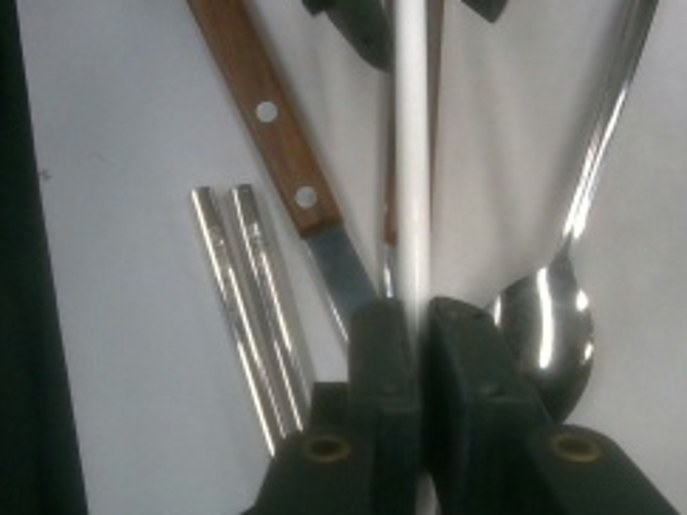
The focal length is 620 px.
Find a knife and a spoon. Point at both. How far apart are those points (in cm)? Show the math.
Knife: at (264, 114), depth ≈ 18.0 cm
Spoon: at (544, 307), depth ≈ 17.4 cm
Offset in the image plane ≈ 9.8 cm
Depth offset = 18.0 − 17.4 = 0.6 cm
Straight-line distance = √(offset in the image plane² + depth offset²) = √(9.8² + 0.6²) = 9.8 cm
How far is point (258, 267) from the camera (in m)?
0.179
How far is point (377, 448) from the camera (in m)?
0.071
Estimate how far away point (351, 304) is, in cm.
17.6
